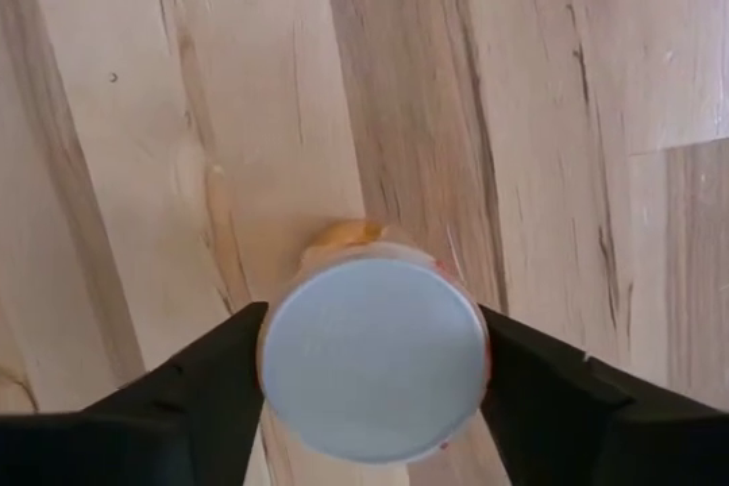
100 mm wide hole, the bottle at [373, 358] pass or not -> yes
How far is the bottle at [373, 358] from me, looking through this camera in millimeters? -> 86 mm
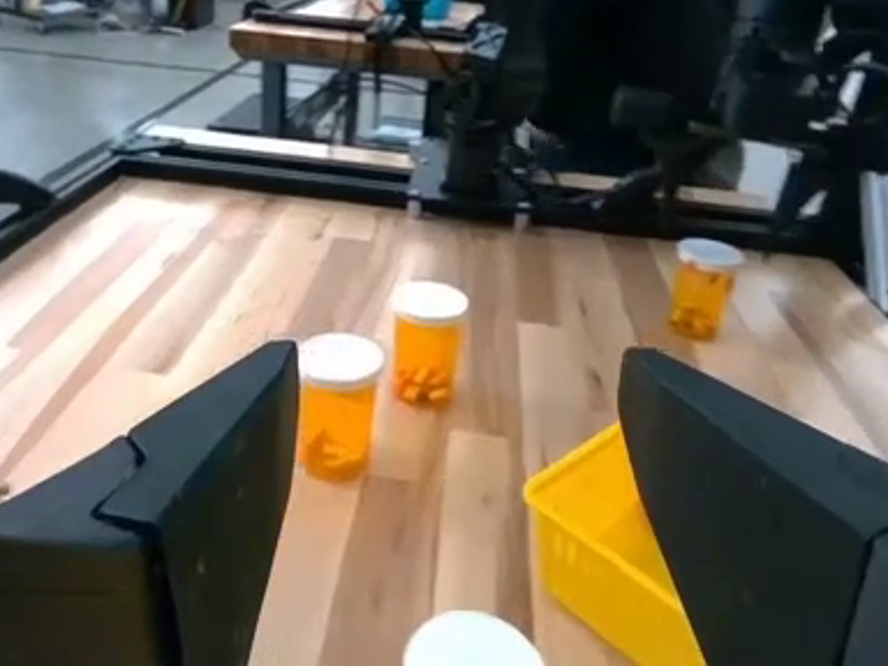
64 mm wide hole, the pill bottle at [428, 343] pass or not -> yes
How far is the pill bottle at [428, 343] from me, looking through this camera in millimeters? -> 446 mm
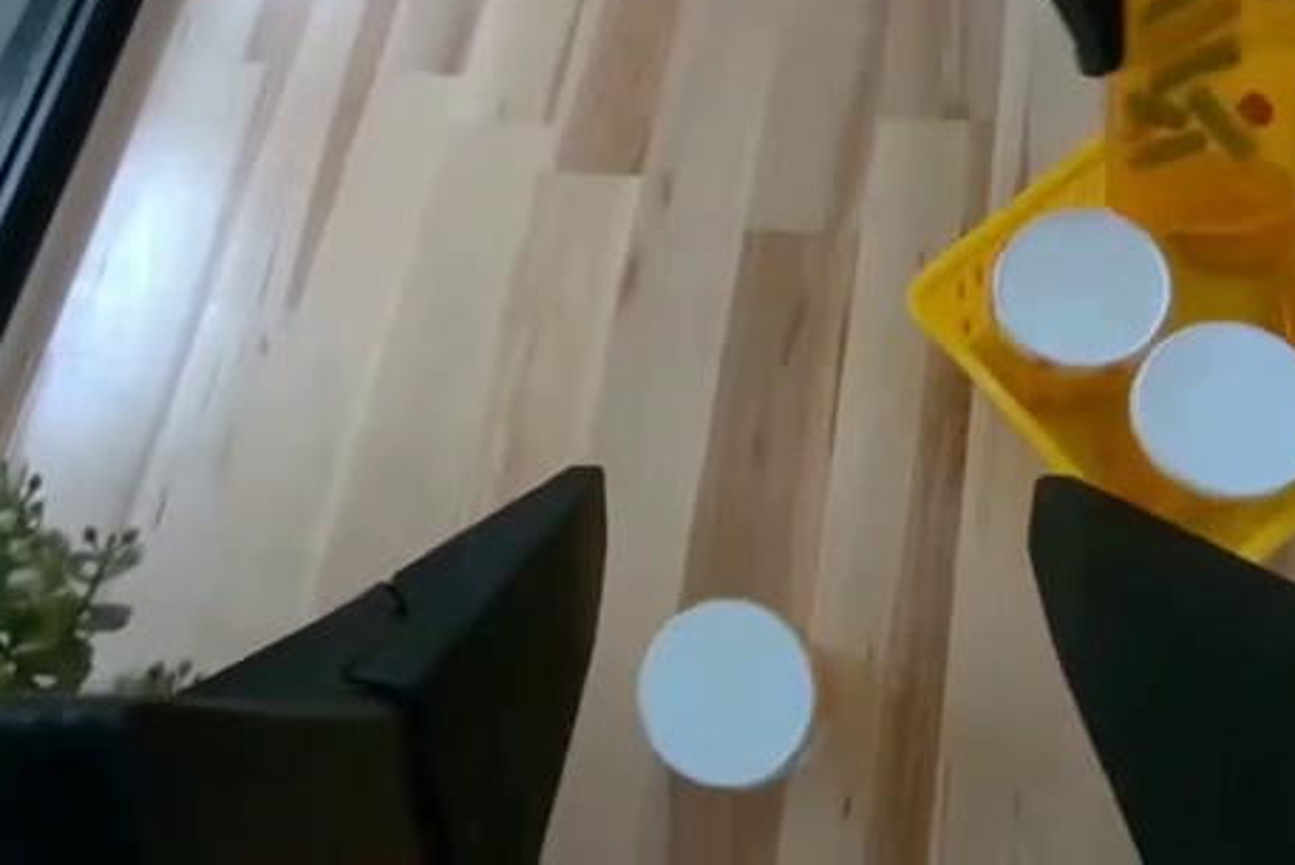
30 mm wide hole, the sixth bottle at [729, 693] pass or not -> no
How far is the sixth bottle at [729, 693] from me, looking through this camera in millimeters? -> 228 mm
